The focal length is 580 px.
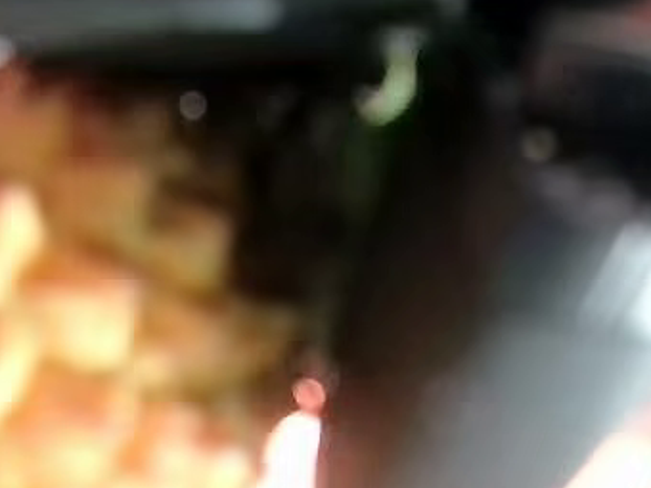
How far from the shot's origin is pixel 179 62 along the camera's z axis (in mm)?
78

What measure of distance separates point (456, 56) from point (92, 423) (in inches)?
2.73

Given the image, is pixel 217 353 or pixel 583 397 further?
pixel 217 353

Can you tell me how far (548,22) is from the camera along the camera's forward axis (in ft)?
0.217

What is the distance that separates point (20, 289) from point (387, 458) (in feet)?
0.181

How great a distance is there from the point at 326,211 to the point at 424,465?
0.042 metres

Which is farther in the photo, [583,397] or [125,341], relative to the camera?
[125,341]

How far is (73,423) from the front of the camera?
81 mm

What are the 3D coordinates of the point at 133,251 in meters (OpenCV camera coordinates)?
(-0.028, 0.001, 0.084)

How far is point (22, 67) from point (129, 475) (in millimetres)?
62

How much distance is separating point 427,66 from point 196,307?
0.158 ft

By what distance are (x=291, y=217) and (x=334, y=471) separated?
41mm

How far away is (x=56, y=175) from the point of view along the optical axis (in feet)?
0.264

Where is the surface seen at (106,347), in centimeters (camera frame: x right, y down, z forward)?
(-3.2, 1.5, 8.2)

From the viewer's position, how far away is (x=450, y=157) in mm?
62

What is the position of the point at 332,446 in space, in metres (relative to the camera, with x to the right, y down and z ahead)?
(0.001, 0.031, 0.087)

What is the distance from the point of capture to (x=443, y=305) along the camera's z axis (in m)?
0.064

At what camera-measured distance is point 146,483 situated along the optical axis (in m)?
0.088

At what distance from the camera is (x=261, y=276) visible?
0.309 ft

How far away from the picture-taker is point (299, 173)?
0.320 feet
